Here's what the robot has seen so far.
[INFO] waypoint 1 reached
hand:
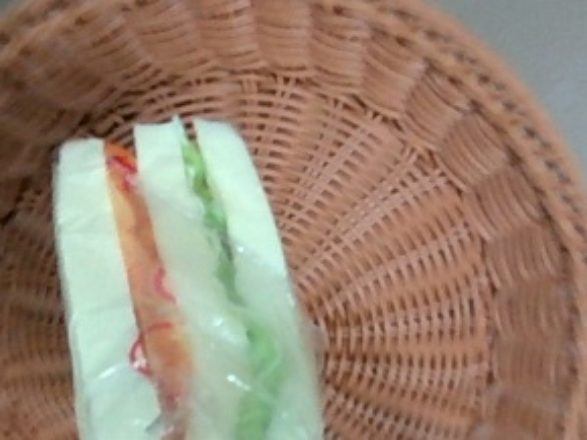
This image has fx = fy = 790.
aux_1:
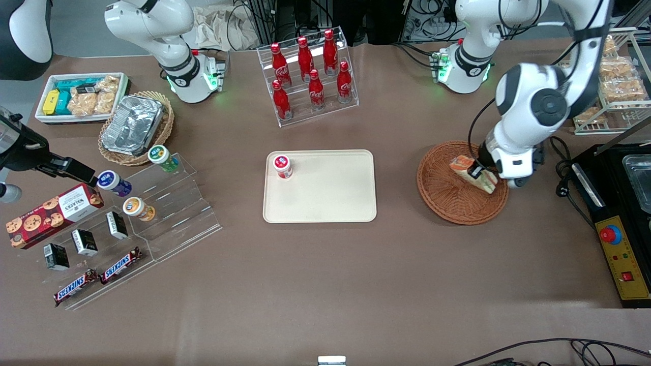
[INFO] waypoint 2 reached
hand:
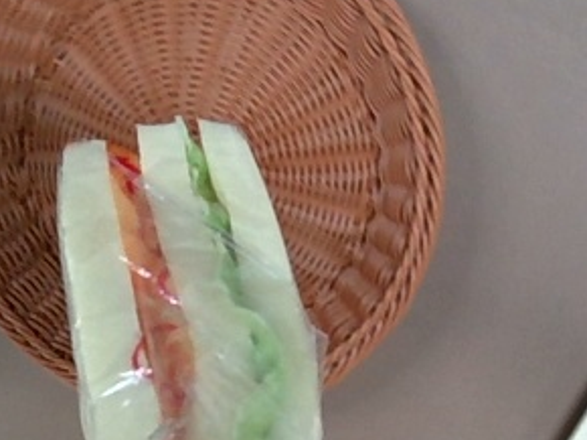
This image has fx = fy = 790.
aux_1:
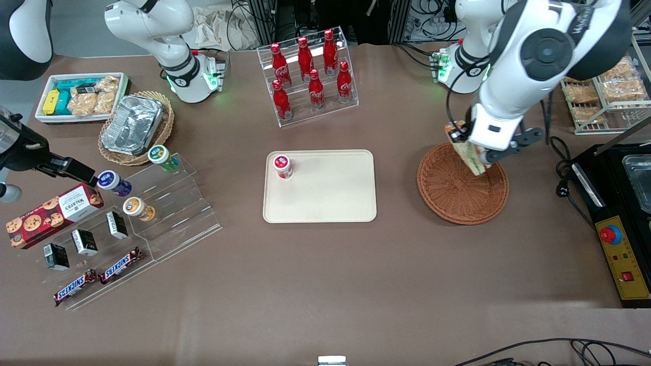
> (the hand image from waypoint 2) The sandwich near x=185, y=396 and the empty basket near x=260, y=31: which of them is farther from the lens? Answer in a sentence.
Of the sandwich near x=185, y=396 and the empty basket near x=260, y=31, the one with the larger depth is the empty basket.
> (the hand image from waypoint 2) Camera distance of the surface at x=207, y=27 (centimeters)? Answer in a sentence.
The estimated depth of the surface at x=207, y=27 from the camera is 46.4 centimetres.
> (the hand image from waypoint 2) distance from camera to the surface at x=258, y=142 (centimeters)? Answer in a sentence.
The z-distance from the camera to the surface at x=258, y=142 is 47.1 centimetres.
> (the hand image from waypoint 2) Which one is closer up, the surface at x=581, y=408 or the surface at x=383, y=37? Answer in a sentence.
Weighing the surface at x=581, y=408 against the surface at x=383, y=37 for camera distance, the nearer is the surface at x=383, y=37.
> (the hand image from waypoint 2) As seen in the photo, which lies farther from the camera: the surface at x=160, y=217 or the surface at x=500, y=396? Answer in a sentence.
Of the pair the surface at x=160, y=217 and the surface at x=500, y=396, the one farther out is the surface at x=500, y=396.
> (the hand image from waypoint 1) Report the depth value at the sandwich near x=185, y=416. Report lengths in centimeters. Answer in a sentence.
Looking through the camera, the sandwich near x=185, y=416 is about 12.2 centimetres away.
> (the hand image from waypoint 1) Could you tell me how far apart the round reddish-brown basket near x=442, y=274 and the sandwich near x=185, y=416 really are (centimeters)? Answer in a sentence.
The Euclidean distance from the round reddish-brown basket near x=442, y=274 to the sandwich near x=185, y=416 measures 21.9 centimetres.
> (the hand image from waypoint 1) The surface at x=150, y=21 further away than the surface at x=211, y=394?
yes
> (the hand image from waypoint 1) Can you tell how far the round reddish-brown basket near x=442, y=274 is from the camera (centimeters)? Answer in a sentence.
As far as I can tell, the round reddish-brown basket near x=442, y=274 is 32.6 centimetres from the camera.
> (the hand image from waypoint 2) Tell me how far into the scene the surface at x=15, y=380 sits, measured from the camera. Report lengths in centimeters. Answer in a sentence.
Seen from the camera, the surface at x=15, y=380 lies at a depth of 54.7 centimetres.
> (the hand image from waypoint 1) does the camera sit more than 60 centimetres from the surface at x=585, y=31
no
